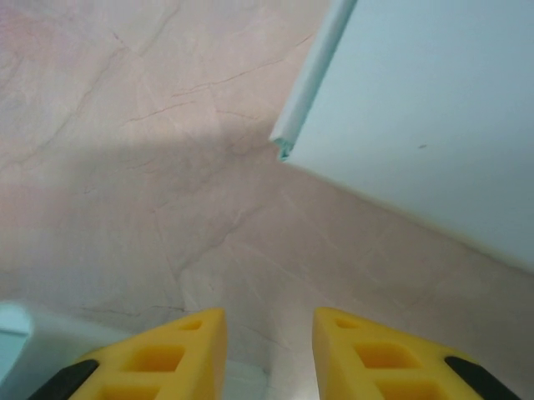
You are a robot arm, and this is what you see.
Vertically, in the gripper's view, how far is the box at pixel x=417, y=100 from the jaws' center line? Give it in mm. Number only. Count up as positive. 61
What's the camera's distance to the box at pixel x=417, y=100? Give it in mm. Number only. 73
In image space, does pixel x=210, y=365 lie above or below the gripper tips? below
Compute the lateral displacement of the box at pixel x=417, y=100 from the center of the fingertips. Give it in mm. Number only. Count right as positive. 33
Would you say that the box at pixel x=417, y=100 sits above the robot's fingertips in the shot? yes
